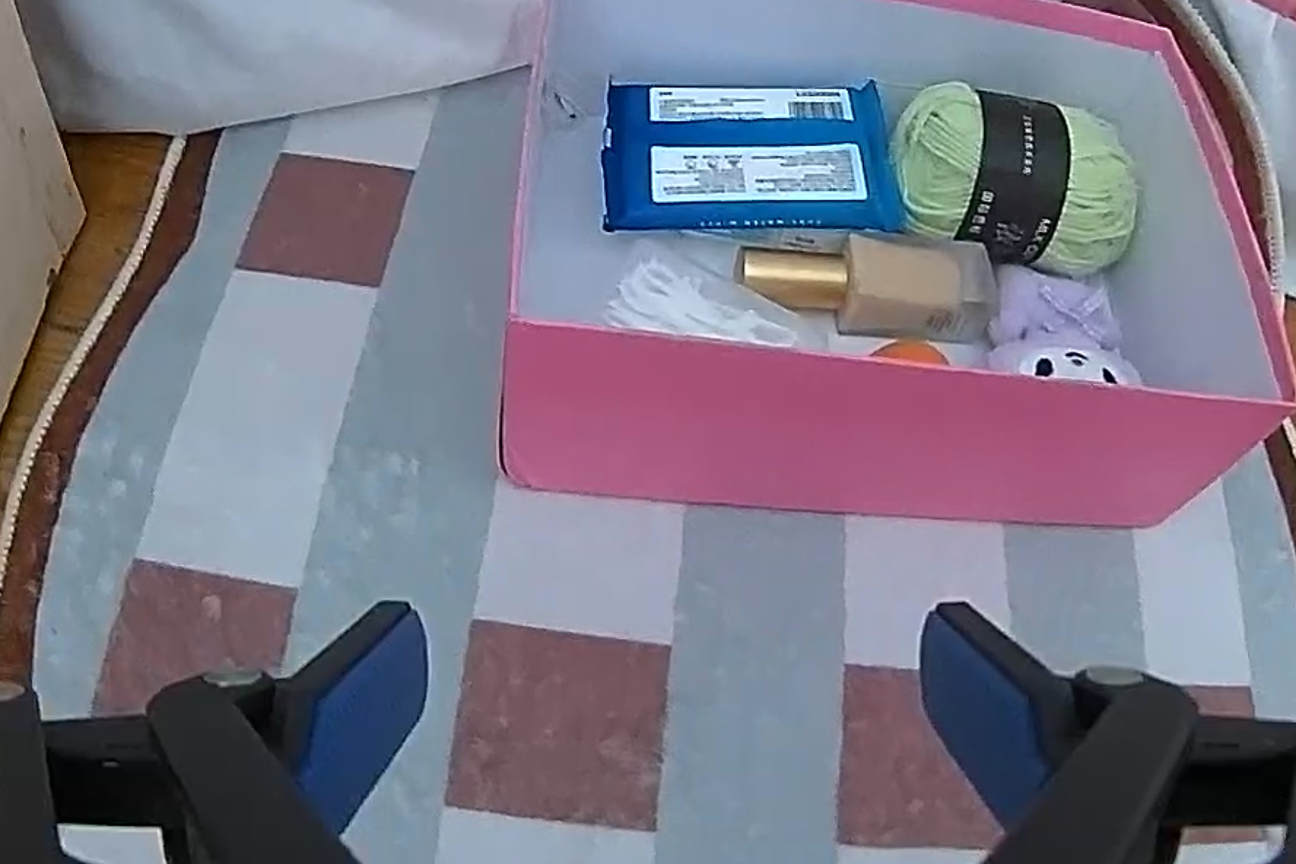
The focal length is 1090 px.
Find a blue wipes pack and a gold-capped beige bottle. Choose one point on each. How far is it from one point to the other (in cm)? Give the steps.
Blue wipes pack: at (737, 156), depth ≈ 46.2 cm
Gold-capped beige bottle: at (876, 283), depth ≈ 44.7 cm
Gap in the image plane ≈ 7.9 cm
Depth gap = 46.2 - 44.7 = 1.5 cm
Straight-line distance = √(gap in the image plane² + depth gap²) = √(7.9² + 1.5²) = 8.0 cm
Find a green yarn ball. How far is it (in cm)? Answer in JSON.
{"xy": [1017, 177], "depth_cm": 44.4}
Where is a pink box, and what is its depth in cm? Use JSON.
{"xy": [872, 429], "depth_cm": 36.3}
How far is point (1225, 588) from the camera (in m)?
0.429
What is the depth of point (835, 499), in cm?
40.9
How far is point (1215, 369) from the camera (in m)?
0.404
